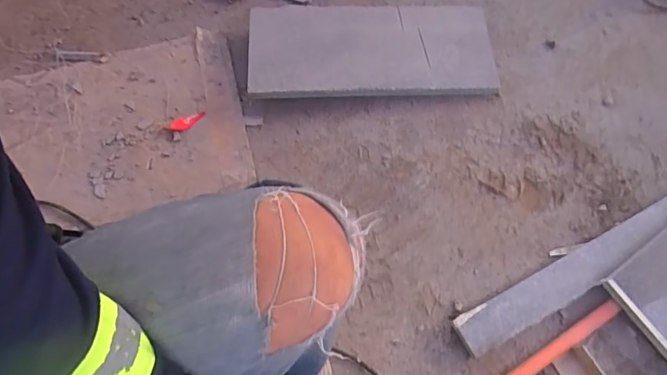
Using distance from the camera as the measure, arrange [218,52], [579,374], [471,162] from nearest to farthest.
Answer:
[579,374] → [471,162] → [218,52]

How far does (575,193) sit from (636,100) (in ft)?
0.803

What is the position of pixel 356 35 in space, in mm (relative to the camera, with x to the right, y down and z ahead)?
(43, -288, 899)

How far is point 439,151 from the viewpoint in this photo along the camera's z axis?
2.713ft

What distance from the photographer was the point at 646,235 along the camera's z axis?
29.03 inches

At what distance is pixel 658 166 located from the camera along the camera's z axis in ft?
2.700

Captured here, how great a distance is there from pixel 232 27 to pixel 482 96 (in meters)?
0.491

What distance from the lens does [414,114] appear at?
85.8 cm

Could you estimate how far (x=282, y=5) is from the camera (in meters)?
0.941

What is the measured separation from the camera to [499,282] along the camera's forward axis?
2.416 feet

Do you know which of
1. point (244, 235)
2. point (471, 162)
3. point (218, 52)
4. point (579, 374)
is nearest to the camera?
point (244, 235)

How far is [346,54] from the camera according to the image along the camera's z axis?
875 millimetres

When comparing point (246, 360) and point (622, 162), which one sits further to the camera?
point (622, 162)

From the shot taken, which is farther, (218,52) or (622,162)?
(218,52)

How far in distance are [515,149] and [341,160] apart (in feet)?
0.993

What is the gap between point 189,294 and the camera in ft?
0.949

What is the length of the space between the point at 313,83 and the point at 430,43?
0.261 m

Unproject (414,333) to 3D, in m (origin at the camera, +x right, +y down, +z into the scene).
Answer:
(0.118, 0.215, 0.708)

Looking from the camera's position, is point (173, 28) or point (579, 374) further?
point (173, 28)

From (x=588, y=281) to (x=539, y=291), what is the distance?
76 millimetres

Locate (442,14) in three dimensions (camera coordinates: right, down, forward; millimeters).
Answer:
(220, -350, 960)

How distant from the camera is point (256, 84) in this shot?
0.822 meters

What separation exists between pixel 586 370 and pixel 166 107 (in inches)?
31.22
